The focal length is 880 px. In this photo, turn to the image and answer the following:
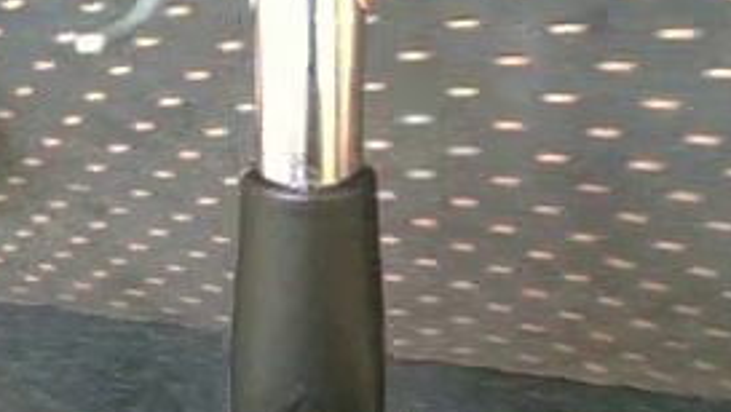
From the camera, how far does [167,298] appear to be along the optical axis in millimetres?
380

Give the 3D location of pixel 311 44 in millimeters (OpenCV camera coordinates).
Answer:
(-5, -14, 77)

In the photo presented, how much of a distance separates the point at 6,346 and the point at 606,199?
0.936ft

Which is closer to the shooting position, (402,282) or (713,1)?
(713,1)

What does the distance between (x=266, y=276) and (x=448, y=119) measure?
172mm

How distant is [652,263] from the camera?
28.9cm

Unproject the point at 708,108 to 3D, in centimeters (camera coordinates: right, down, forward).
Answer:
(8.7, -2.5, 22.9)

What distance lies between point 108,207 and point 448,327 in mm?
141

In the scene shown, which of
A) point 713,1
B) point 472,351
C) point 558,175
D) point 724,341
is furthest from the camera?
point 472,351

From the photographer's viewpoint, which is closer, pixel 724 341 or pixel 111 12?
pixel 111 12

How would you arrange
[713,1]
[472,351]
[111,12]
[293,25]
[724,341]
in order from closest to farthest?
[293,25] < [713,1] < [111,12] < [724,341] < [472,351]

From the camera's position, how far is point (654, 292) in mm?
304

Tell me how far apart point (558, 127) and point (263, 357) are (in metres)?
0.175

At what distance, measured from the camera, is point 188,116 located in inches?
10.72

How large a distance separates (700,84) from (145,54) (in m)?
0.151

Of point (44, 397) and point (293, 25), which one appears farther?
point (44, 397)

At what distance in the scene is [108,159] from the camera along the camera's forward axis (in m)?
0.300

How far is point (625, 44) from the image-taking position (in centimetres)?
21.6

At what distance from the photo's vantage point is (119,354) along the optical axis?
0.395 m

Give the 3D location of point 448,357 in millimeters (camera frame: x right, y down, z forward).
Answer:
(34, 63, 374)

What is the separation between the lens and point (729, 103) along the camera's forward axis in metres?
0.225

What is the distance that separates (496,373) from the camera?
0.372m
